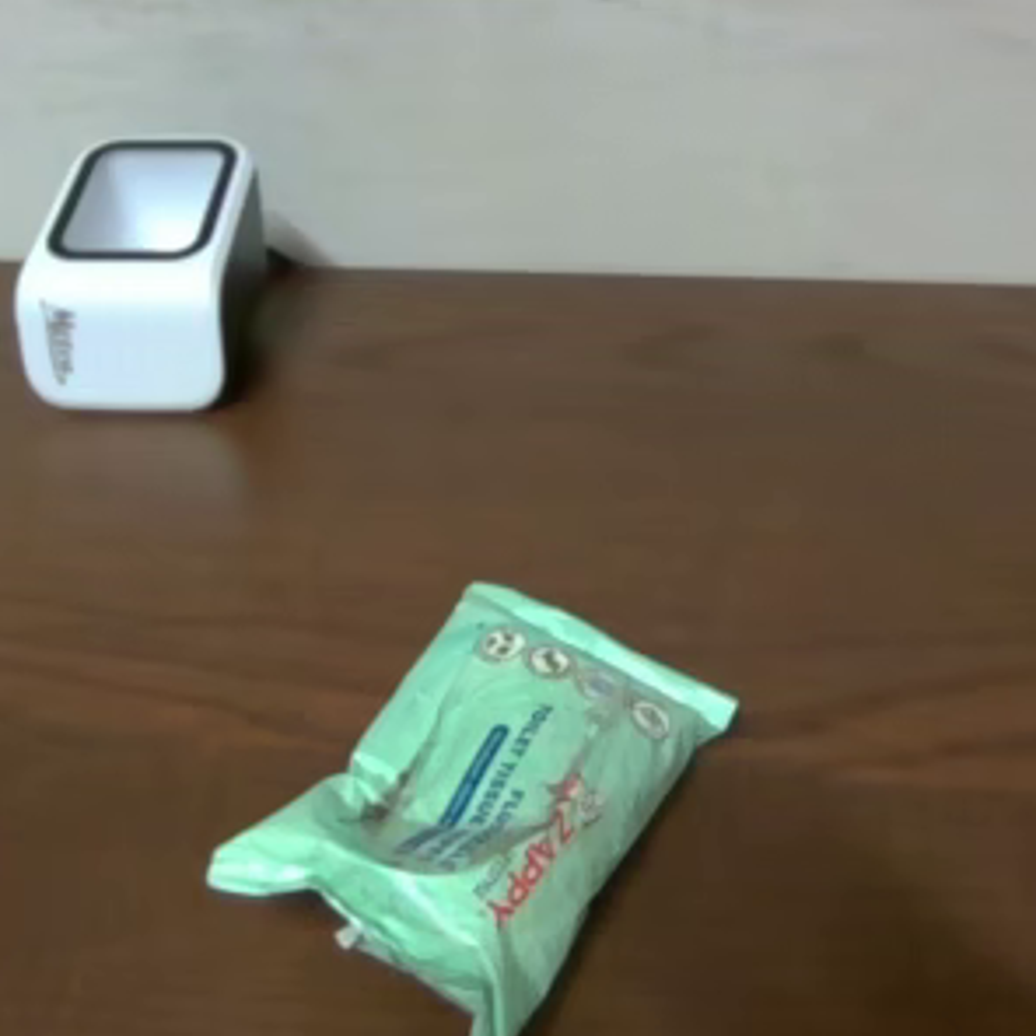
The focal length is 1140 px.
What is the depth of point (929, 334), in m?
0.54
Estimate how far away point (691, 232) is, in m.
0.60
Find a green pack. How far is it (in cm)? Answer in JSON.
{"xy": [463, 841], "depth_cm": 25.7}
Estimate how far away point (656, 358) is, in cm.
52.8
